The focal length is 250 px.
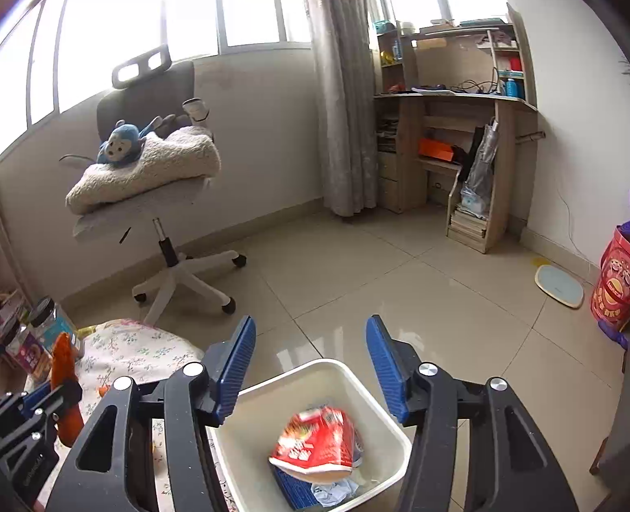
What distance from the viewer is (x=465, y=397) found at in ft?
0.21

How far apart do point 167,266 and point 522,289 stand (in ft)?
4.73

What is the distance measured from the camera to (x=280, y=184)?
1419 mm

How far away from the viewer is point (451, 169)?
1157 millimetres

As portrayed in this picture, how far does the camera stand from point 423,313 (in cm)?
76.1

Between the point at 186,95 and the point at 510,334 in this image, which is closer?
the point at 510,334

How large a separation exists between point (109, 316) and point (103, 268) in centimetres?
32.4

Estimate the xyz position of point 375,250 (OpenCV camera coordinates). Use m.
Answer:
(0.277, -0.024, 1.129)

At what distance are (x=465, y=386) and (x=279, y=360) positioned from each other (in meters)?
0.68

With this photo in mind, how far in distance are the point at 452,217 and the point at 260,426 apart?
117.8cm

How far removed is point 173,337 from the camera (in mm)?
497

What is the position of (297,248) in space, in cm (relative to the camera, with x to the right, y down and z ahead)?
(-8.5, -3.9, 122.6)

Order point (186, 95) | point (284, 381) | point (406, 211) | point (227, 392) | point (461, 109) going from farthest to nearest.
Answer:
point (406, 211)
point (461, 109)
point (186, 95)
point (284, 381)
point (227, 392)

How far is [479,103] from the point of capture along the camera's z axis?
0.83 m

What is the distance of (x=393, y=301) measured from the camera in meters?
0.84

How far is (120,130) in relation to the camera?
0.50 m

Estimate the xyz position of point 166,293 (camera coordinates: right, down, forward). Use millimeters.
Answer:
(-580, 143, 849)

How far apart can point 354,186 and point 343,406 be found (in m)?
1.15

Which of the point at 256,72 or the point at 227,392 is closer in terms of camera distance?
the point at 227,392

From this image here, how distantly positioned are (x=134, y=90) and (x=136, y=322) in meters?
1.01

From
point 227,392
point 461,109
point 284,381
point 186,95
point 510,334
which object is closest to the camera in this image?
point 227,392

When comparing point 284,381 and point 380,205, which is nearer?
point 284,381

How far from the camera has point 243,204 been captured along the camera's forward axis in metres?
1.36
